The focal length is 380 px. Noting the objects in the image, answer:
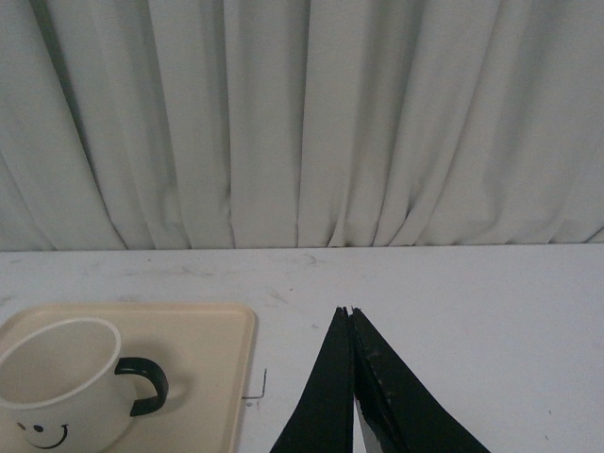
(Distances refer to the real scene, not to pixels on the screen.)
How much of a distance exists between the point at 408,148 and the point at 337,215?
0.142 metres

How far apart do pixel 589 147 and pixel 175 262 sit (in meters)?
0.620

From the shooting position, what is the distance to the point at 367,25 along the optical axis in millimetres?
423

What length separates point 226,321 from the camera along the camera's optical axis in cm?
47.5

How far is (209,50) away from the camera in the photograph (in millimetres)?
428

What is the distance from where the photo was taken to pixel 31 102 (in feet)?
1.487

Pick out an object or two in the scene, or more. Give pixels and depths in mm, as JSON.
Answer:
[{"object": "plate", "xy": [213, 363], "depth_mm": 414}]

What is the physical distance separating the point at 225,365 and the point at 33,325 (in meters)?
0.260

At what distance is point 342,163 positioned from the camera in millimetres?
512

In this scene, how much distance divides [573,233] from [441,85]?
1.231ft

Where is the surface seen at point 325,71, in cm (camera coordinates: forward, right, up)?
(44.1, 2.7, 18.8)

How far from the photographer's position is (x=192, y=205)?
542mm

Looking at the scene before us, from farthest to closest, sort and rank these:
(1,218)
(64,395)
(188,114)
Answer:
1. (1,218)
2. (188,114)
3. (64,395)

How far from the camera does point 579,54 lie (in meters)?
0.447

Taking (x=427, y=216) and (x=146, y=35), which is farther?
(x=427, y=216)

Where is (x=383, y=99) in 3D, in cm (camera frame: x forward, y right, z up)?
(48.5, 10.5, 17.0)

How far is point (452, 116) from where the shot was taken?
481mm

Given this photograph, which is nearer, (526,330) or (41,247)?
(526,330)
